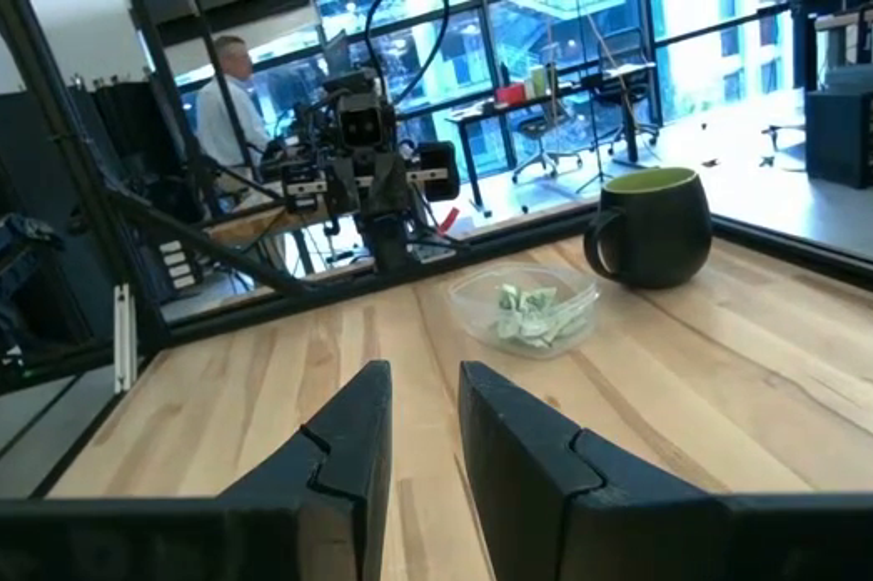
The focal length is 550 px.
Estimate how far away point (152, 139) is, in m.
3.815
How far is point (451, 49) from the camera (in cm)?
438.7
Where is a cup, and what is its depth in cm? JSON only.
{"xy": [648, 236], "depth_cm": 50.4}
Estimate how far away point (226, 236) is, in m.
1.807
